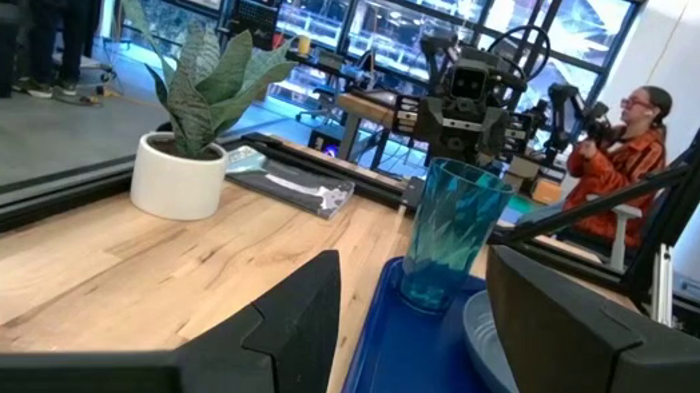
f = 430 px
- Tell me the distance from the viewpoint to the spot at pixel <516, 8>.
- Roughly 428.5 centimeters
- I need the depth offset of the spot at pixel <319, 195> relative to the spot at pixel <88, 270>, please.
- Roughly 31.8 centimeters
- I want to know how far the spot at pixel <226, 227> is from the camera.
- Roughly 52.3 centimeters
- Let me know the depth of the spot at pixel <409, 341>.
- Roughly 41.6 centimeters
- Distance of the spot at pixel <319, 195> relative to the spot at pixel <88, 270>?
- Roughly 36.9 centimeters
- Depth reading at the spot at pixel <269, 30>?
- Roughly 449.7 centimeters
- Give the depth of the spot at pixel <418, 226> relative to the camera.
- Roughly 46.4 centimeters
